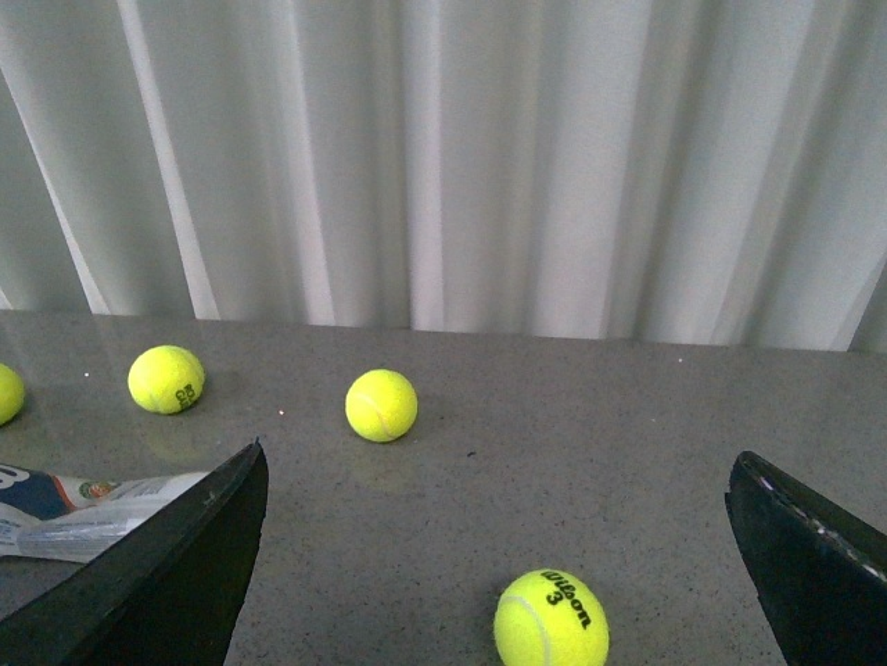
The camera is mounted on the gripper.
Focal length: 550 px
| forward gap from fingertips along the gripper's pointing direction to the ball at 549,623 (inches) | 4 |
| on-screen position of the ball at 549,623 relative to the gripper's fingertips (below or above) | below |
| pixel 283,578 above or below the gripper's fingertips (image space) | below |
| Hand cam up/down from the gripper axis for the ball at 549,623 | down |
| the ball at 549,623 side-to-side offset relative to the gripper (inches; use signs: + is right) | 2 |
